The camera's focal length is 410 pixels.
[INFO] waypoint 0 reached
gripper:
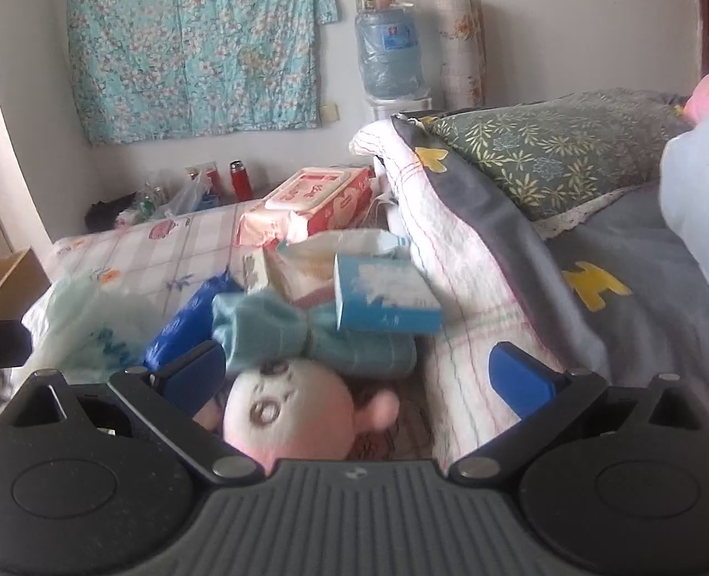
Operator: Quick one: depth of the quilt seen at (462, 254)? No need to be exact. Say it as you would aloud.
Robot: Thirteen inches.
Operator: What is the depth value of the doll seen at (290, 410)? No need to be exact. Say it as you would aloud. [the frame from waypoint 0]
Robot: Nine inches.
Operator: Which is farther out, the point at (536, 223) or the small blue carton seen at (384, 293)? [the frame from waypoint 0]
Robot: The point at (536, 223).
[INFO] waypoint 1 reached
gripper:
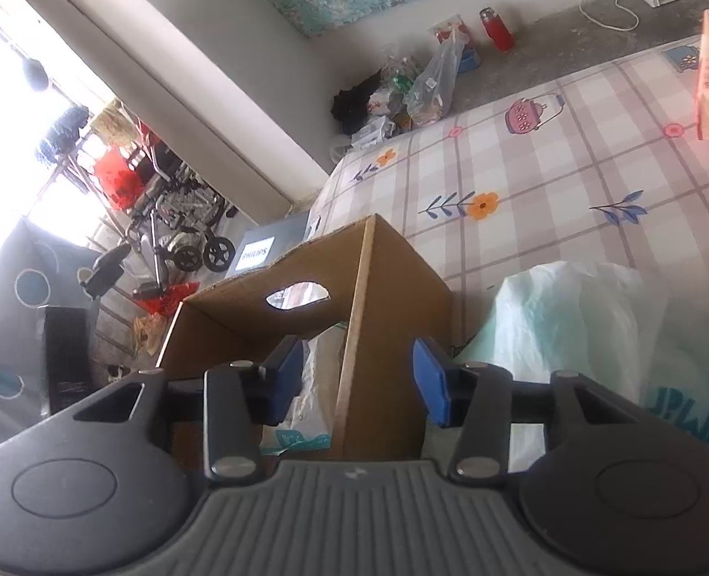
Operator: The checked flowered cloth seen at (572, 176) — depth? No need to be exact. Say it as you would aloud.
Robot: Fourteen inches.
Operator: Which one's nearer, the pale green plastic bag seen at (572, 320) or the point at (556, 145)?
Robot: The pale green plastic bag seen at (572, 320).
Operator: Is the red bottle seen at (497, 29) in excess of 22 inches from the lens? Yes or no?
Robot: Yes.
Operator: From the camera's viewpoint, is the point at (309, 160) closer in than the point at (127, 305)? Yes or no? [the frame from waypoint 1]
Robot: Yes.
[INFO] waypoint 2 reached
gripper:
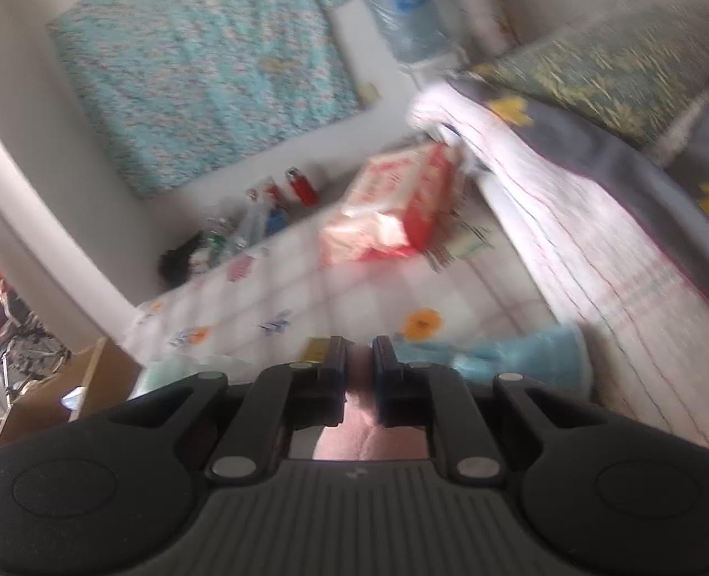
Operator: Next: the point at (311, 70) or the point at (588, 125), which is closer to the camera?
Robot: The point at (588, 125).
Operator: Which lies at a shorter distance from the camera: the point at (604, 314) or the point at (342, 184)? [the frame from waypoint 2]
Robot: The point at (604, 314).
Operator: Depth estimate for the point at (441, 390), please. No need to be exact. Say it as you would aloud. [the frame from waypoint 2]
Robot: Three inches.
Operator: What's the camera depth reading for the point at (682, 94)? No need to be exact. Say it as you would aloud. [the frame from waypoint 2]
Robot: Ten inches.
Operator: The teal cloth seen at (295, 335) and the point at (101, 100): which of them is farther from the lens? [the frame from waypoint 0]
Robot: The point at (101, 100).
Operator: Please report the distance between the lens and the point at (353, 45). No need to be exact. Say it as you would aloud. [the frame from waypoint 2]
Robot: Sixty-one inches.
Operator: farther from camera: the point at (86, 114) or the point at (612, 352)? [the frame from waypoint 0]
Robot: The point at (86, 114).
